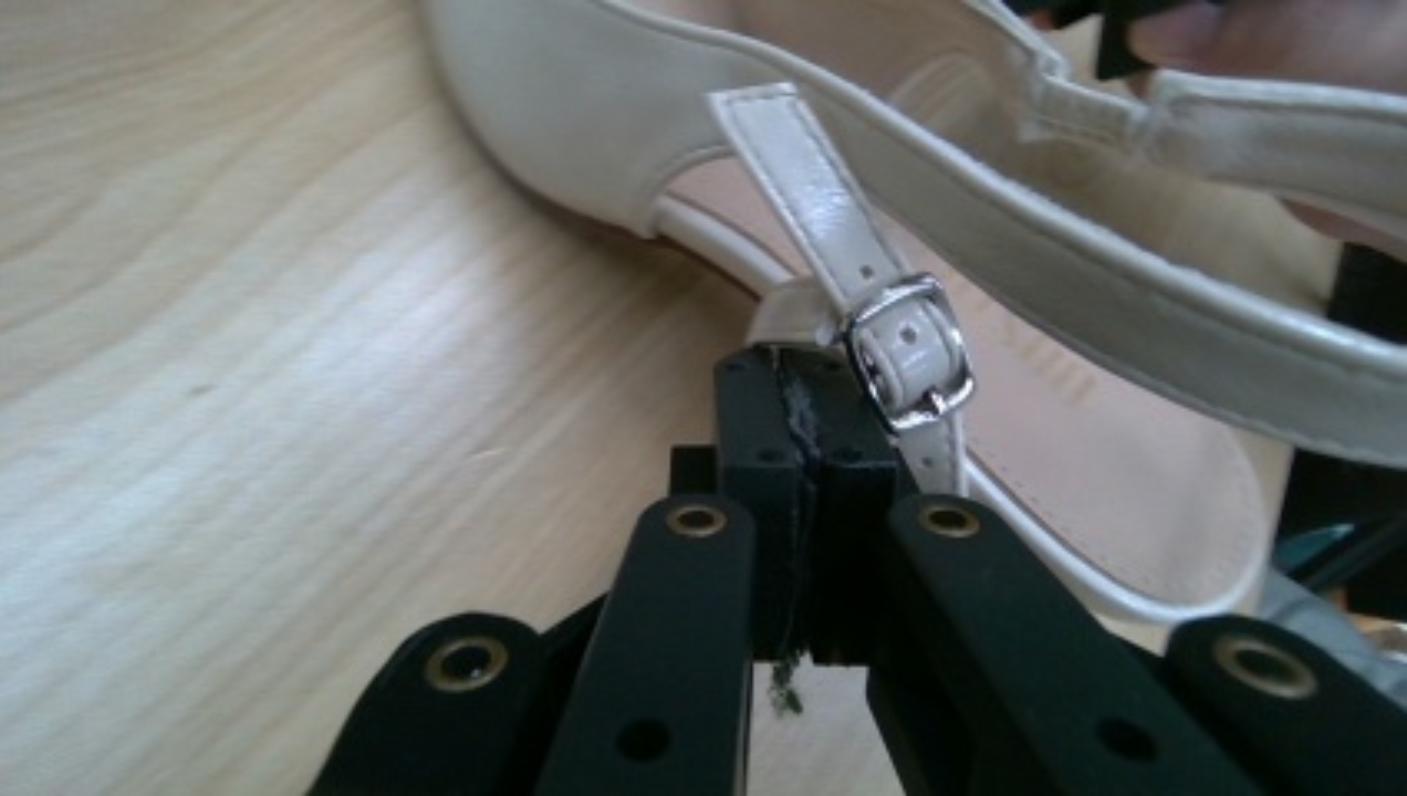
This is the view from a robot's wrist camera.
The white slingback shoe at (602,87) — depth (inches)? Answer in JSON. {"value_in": 4.9}
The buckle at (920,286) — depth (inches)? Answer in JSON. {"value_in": 3.7}
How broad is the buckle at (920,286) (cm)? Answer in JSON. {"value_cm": 1.5}
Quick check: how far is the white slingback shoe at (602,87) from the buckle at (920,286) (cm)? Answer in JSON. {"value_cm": 6.8}
